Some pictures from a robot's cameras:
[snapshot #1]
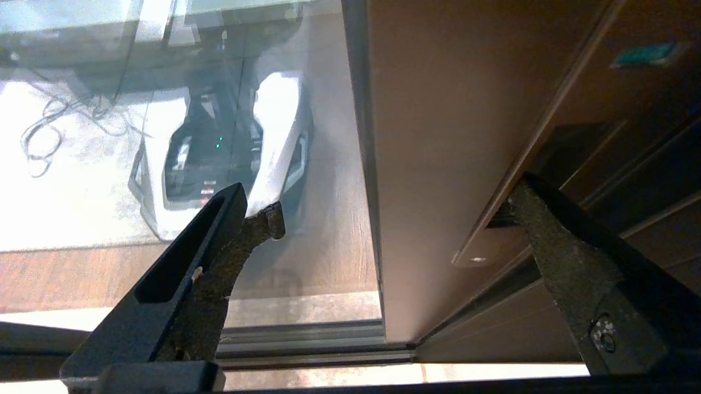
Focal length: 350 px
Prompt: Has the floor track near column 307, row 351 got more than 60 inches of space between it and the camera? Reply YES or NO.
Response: NO

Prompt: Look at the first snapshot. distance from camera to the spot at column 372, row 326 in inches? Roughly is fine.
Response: 43 inches

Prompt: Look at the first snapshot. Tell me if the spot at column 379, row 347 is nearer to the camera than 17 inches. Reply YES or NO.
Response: NO

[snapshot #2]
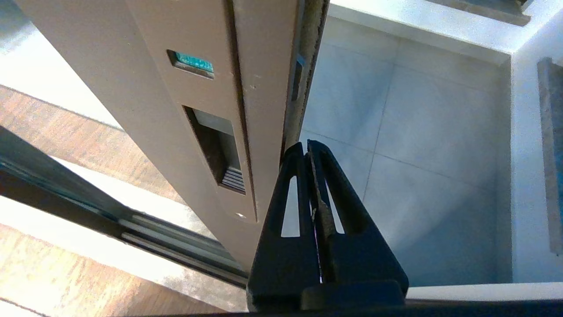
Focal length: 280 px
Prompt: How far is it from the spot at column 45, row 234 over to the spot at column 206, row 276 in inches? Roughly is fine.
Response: 28 inches

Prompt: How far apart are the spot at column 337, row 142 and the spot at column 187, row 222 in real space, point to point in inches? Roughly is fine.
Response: 31 inches

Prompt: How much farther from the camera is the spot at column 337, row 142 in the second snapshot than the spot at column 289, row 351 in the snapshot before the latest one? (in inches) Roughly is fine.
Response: 14 inches

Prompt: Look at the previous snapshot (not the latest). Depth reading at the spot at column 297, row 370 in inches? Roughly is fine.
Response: 42 inches

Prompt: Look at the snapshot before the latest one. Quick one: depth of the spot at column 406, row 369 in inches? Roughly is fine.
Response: 42 inches

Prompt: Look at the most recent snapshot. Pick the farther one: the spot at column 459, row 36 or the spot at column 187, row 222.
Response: the spot at column 459, row 36

